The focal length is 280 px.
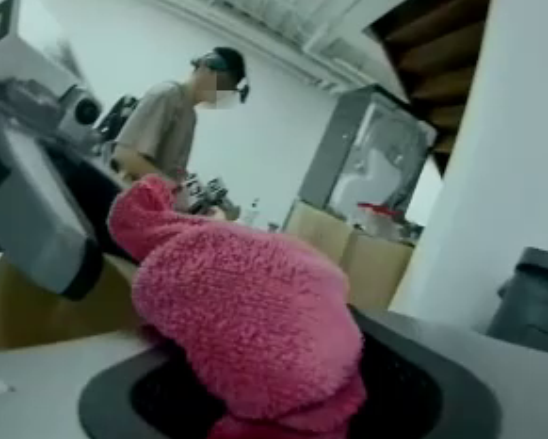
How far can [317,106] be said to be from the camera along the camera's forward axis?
3.345 meters

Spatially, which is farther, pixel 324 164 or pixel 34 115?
pixel 324 164

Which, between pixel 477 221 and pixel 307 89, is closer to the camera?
pixel 477 221

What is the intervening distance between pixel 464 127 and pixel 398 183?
90.3 centimetres

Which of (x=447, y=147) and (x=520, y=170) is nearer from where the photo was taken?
(x=520, y=170)

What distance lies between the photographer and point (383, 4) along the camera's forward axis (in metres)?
1.516

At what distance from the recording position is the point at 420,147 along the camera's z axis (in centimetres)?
163.7

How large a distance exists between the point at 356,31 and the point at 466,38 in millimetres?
923

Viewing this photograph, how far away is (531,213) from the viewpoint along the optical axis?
32.26 inches

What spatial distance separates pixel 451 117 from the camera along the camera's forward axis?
76.16 inches

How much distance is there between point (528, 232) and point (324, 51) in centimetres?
256.0

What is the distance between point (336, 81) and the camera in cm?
293.2

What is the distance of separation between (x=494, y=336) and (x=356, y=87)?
9.770ft

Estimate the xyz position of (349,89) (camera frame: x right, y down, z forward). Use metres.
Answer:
(0.869, -1.492, 2.988)

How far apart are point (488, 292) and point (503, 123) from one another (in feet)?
1.869

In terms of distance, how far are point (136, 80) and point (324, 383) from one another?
3.428m

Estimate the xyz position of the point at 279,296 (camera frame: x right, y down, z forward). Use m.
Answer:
(0.001, 0.021, 0.077)

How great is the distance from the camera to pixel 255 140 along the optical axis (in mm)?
3278

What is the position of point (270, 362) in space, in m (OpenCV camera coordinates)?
(-0.001, 0.037, 0.072)

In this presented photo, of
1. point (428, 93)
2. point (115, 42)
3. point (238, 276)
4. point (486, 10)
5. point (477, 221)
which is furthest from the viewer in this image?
point (115, 42)

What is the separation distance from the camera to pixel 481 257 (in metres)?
0.777

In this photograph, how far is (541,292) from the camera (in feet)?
1.666

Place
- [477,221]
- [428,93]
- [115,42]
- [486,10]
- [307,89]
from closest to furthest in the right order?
[477,221] → [486,10] → [428,93] → [115,42] → [307,89]
